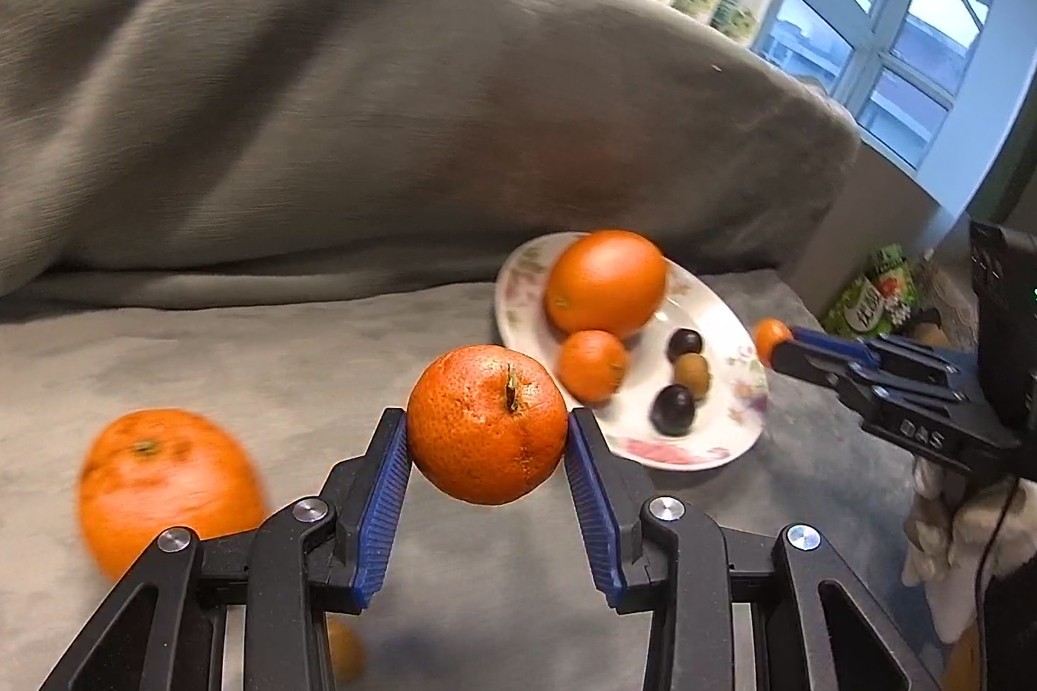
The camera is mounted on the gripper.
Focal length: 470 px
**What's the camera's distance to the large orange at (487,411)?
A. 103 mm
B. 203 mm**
A. 103 mm

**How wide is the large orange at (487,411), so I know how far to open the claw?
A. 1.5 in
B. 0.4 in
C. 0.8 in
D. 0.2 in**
A. 1.5 in

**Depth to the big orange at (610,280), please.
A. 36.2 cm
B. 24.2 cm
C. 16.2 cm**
B. 24.2 cm

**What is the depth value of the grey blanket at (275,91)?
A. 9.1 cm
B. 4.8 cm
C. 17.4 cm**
C. 17.4 cm

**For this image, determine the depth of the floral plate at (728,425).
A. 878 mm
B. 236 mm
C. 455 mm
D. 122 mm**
B. 236 mm

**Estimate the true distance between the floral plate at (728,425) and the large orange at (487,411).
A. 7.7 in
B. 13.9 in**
A. 7.7 in

